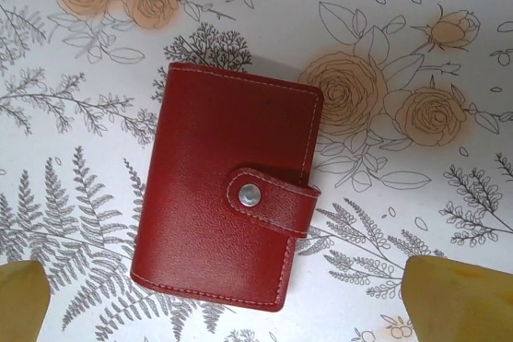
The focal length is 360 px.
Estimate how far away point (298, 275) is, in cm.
17.2
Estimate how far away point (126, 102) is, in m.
0.192
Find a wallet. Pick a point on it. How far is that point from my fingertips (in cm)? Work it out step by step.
Where the fingertips would meet: pixel (225, 275), depth ≈ 9.3 cm
Wallet: pixel (229, 202), depth ≈ 15.5 cm
Forward = object depth − fingertip depth = 15.5 − 9.3 = 6.2 cm
Right of the fingertips ≈ 0.3 cm
Down from the fingertips ≈ -0.8 cm
Straight-line distance = √(forward² + right² + down²) = √(6.2² + 0.3² + (-0.8)²) = 6.3 cm
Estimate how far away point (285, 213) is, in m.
0.151
